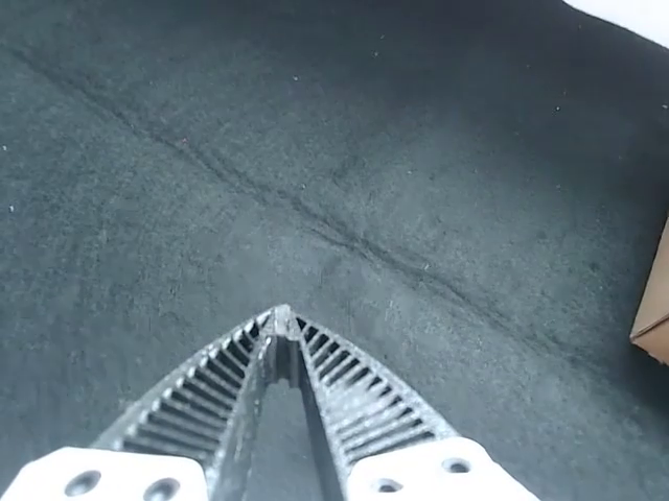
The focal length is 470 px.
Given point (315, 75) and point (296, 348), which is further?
point (315, 75)

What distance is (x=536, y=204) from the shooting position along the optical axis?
28.4 centimetres

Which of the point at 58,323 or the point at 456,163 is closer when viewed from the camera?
the point at 58,323

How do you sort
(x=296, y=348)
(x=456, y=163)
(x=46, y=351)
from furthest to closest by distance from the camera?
(x=456, y=163) → (x=46, y=351) → (x=296, y=348)

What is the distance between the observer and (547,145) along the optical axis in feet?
1.05

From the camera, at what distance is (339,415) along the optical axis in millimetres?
91

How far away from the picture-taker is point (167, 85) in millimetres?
336

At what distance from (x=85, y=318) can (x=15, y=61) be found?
0.24 m

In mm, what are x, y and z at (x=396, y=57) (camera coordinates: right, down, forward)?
(49, -152, 381)

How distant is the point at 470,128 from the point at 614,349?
0.17 meters

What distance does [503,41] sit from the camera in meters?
0.41

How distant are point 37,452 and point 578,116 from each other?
376mm

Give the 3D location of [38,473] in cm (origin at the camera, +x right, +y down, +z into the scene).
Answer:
(-4.5, 3.5, 7.2)

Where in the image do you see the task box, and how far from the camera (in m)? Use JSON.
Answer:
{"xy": [653, 314], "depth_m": 0.220}

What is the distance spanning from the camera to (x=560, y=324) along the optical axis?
9.03 inches

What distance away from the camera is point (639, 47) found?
426mm

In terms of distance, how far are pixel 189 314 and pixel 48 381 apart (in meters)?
0.06

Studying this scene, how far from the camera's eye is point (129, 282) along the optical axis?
0.23m
